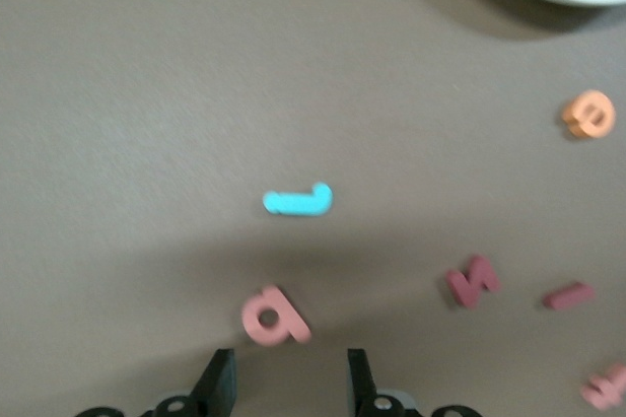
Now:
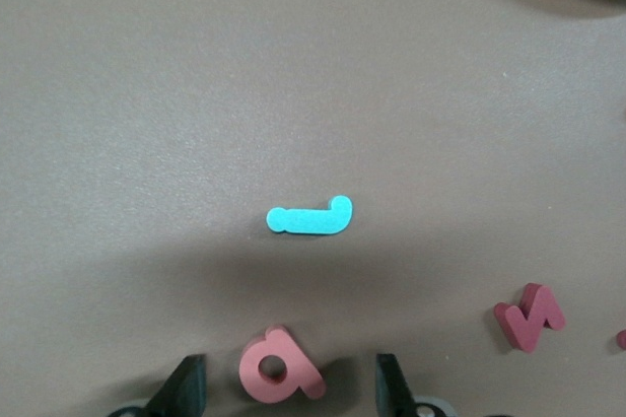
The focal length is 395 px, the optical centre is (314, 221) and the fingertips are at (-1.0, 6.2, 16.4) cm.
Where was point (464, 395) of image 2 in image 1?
[421, 344]
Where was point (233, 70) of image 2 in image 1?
[237, 83]
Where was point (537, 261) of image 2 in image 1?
[478, 237]
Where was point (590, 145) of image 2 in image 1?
[525, 144]
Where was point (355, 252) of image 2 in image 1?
[334, 234]
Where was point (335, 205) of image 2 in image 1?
[318, 192]
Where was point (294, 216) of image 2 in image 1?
[286, 201]
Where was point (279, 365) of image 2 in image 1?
[274, 316]
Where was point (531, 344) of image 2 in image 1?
[472, 303]
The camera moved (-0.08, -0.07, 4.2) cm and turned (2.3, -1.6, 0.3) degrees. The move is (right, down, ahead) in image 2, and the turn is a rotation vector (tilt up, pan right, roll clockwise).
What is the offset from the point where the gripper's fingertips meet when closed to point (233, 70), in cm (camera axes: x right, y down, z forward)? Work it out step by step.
In image 1: (237, 83)
Lens distortion: small
With the camera's turn undone = (237, 83) rotated by (-2.3, 1.6, -0.3) degrees = (249, 102)
Disparity in y = 102 - 70 = 32 px
Pixels from centre = 102 - 221 = -119 px
Depth = (focal length * move down - pixels from centre * move ahead) / disparity = (395 * (-0.07) - (-119) * 4.2) / 32 = (-27.65 - (-499.8)) / 32 = 472.15 / 32 = 14.8 cm
Right of the camera = (x - centre x) * depth / focal length = (233 - 314) * 14.8 / 395 = -3.0 cm
Down from the camera = (y - centre y) * depth / focal length = (70 - 221) * 14.8 / 395 = -5.7 cm
From the fingertips = (right, down, depth) - fingertips = (-3.0, -5.7, 14.8) - (-1.0, 6.2, 16.4) = (-2.0, -11.9, -1.6) cm
Would closing now pinch that exact spot? no
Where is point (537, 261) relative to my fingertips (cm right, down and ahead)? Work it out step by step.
In image 1: (478, 237)
Lens distortion: small
With the camera's turn undone = (478, 237) rotated by (-2.3, 1.6, -0.3) degrees = (492, 252)
Disparity in x = 492 - 537 = -45 px
Pixels from centre = 492 - 314 = 178 px
Depth = (focal length * move right - pixels from centre * move ahead) / disparity = (395 * (-0.08) - 178 * 4.2) / (-45) = (-31.6 - 747.6) / (-45) = -779.2 / (-45) = 17.3 cm
Right of the camera = (x - centre x) * depth / focal length = (537 - 314) * 17.3 / 395 = 9.8 cm
Down from the camera = (y - centre y) * depth / focal length = (261 - 221) * 17.3 / 395 = 1.8 cm
From the fingertips = (right, down, depth) - fingertips = (9.8, 1.8, 17.3) - (-1.0, 6.2, 16.4) = (10.8, -4.4, 0.9) cm
Would closing now pinch that exact spot? no
